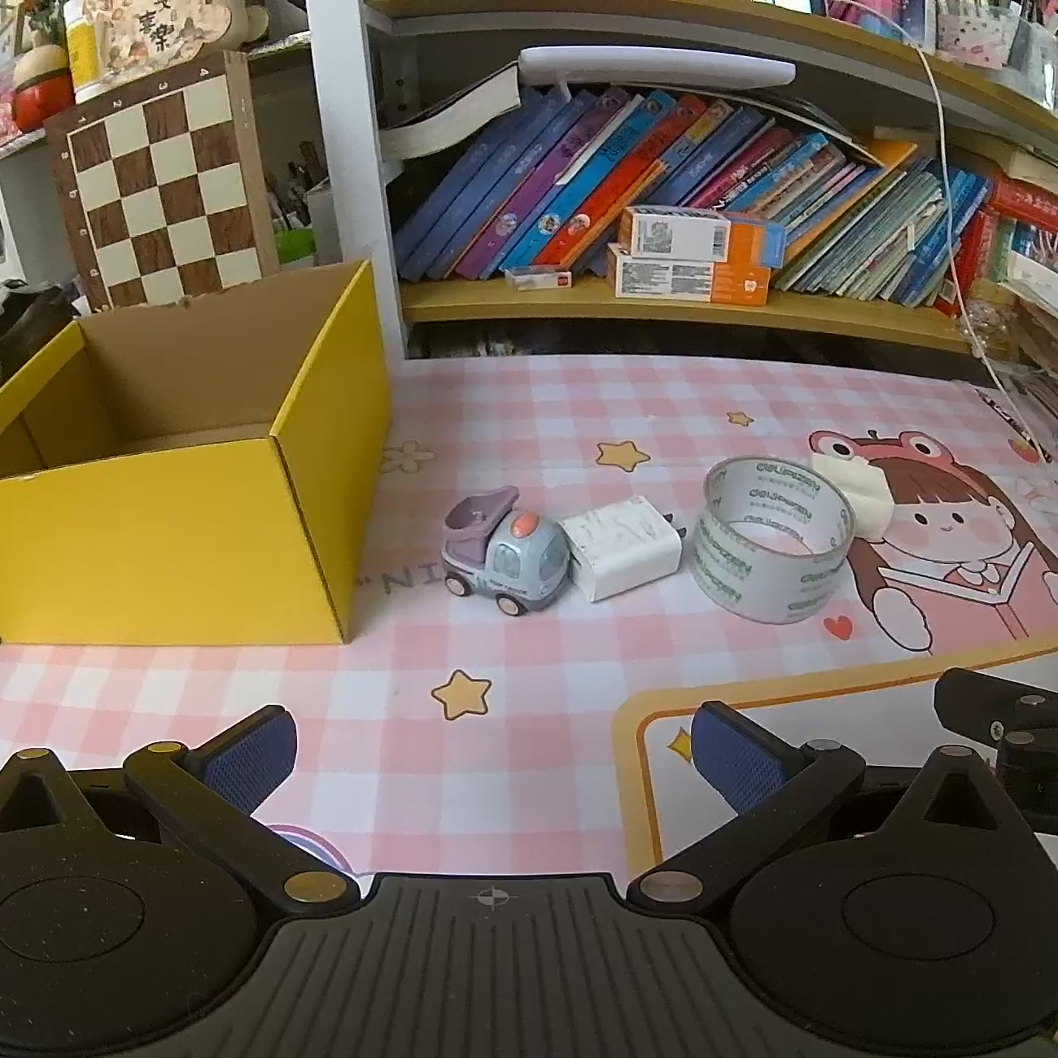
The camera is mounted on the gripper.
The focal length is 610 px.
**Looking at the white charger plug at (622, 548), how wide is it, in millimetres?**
about 55 mm

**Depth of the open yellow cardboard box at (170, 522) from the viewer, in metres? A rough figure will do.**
about 0.22 m

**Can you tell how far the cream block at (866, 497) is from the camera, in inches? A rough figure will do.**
about 12 in

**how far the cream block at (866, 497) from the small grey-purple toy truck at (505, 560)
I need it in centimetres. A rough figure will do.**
about 21 cm

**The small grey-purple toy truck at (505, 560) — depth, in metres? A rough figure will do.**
about 0.28 m

